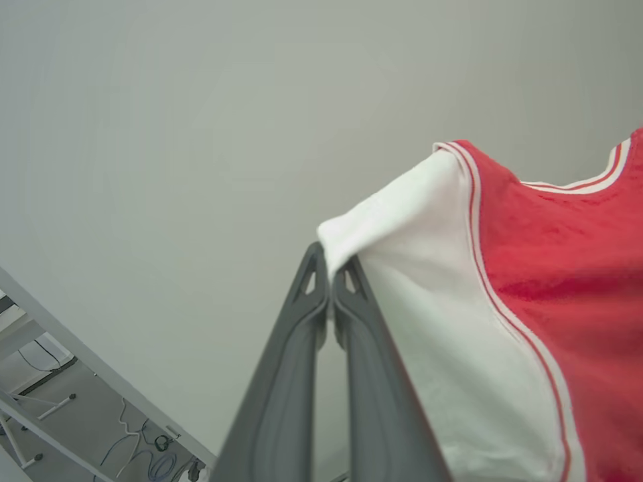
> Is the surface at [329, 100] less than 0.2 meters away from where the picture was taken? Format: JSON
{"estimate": false}
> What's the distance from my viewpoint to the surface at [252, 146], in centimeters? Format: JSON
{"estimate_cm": 46.1}
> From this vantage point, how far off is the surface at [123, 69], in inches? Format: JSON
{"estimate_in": 15.0}
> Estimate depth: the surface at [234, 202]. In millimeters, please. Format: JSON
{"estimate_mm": 489}
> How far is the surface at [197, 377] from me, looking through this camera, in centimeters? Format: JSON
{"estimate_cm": 59.4}
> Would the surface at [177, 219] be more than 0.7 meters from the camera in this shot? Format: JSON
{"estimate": false}
